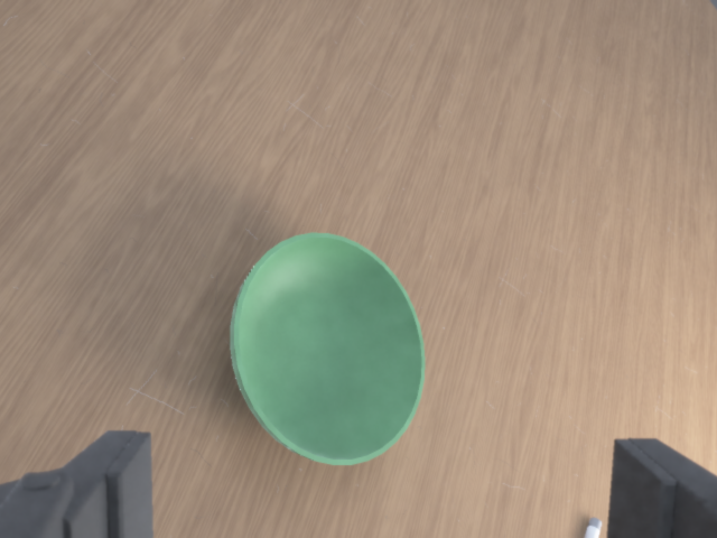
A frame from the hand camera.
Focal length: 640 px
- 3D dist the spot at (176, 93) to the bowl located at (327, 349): 8 inches
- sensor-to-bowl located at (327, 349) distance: 16 inches
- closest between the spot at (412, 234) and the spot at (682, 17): the spot at (412, 234)
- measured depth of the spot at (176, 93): 16 inches
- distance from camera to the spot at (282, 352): 15 inches
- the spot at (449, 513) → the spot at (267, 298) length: 8 inches
